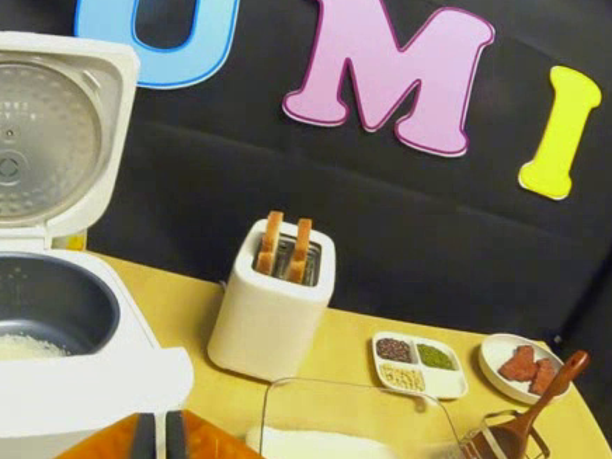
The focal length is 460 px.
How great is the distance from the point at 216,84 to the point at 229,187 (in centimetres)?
19.5

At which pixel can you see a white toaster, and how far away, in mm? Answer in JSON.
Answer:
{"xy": [271, 316], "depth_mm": 511}

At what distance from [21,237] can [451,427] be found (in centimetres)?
61.4

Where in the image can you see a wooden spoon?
[528,414]

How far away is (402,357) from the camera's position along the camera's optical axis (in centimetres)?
66.4

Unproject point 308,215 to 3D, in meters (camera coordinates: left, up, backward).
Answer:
(-0.005, 0.027, -0.776)

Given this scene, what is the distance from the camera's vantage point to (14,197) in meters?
0.39

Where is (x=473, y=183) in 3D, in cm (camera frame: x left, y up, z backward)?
(-31.8, 9.0, -79.2)

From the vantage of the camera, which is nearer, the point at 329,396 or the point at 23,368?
the point at 23,368

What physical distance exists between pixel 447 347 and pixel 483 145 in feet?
1.30

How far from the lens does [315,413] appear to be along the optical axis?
51.9cm

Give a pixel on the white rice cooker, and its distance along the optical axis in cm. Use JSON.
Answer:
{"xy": [16, 386], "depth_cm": 20.4}

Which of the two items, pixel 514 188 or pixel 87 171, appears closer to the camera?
pixel 87 171

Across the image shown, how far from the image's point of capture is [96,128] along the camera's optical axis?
1.296 ft

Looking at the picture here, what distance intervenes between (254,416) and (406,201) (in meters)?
0.48

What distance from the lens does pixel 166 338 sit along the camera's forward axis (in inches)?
22.44

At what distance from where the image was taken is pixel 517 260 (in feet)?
2.82

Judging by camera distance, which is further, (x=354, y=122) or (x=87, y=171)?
(x=354, y=122)

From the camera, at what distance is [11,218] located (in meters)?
0.40

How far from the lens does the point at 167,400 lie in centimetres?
24.7
